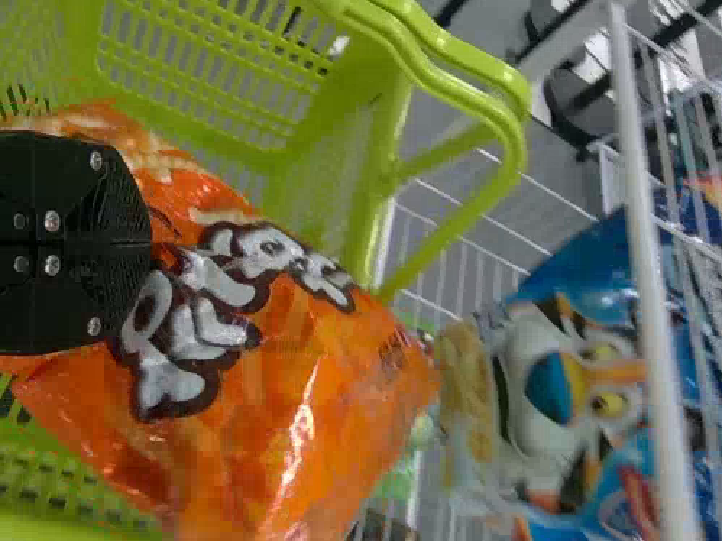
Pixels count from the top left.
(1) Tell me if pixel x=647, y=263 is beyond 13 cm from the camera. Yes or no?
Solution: Yes.
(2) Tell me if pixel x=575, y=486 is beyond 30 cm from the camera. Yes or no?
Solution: Yes.
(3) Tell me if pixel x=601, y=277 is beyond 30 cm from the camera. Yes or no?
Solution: Yes.
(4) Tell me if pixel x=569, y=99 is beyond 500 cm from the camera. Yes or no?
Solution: No.
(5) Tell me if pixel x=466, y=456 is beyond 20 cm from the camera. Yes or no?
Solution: Yes.
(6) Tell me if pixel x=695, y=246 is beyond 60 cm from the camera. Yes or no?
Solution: No.
